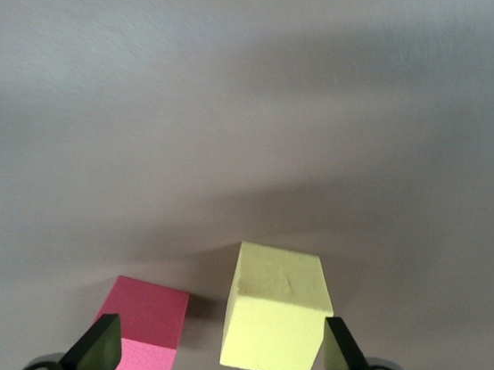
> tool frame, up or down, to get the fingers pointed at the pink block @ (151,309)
down
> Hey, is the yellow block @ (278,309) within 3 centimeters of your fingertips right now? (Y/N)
N
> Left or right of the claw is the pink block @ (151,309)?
left
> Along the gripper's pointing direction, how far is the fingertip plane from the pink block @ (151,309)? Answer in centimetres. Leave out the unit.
9.3
